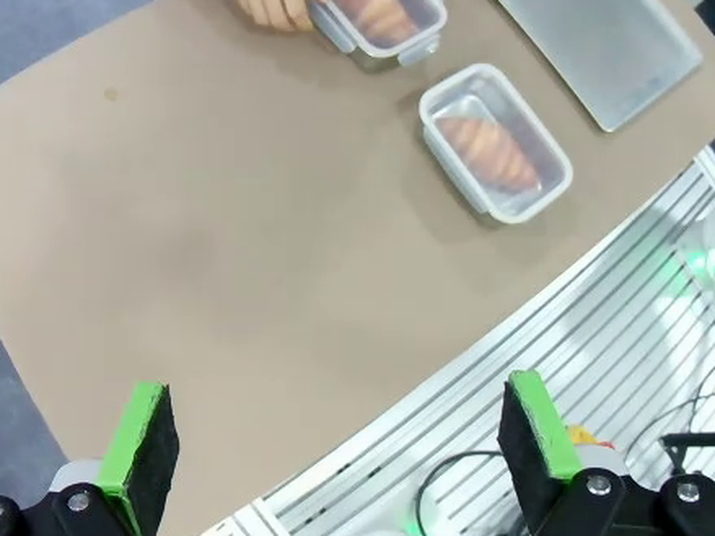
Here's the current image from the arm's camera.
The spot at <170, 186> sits 26 in from the camera.
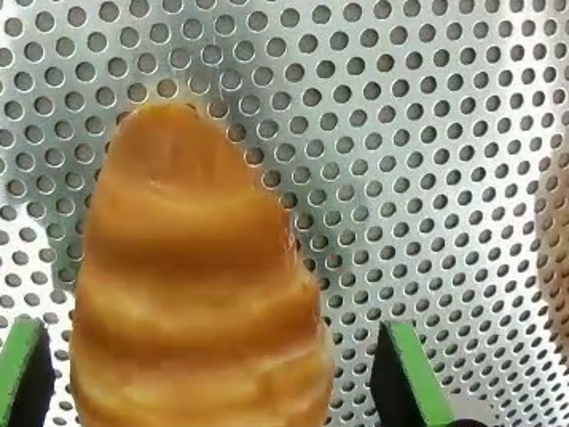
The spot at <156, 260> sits 5 in from the camera.
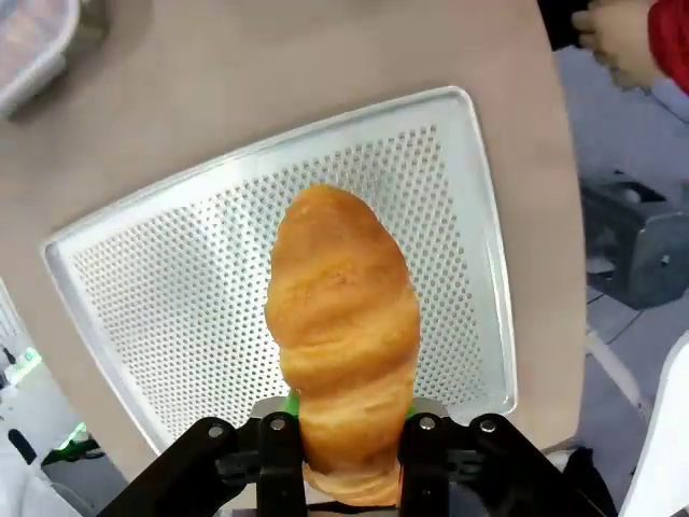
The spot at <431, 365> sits 14 in from the camera.
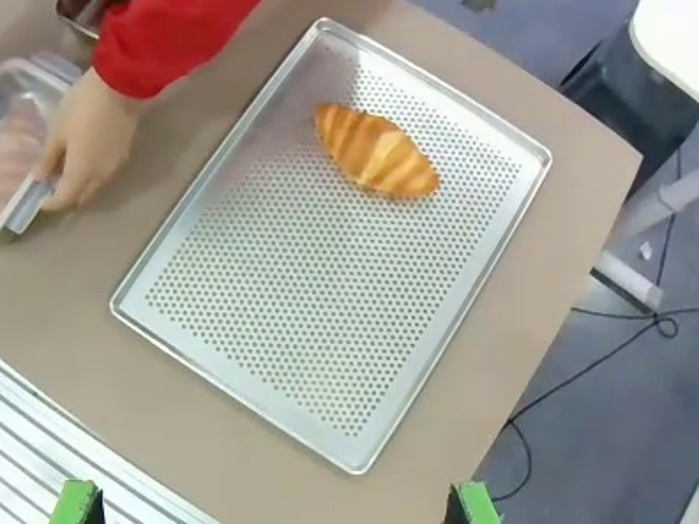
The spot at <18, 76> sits 24 in from the camera.
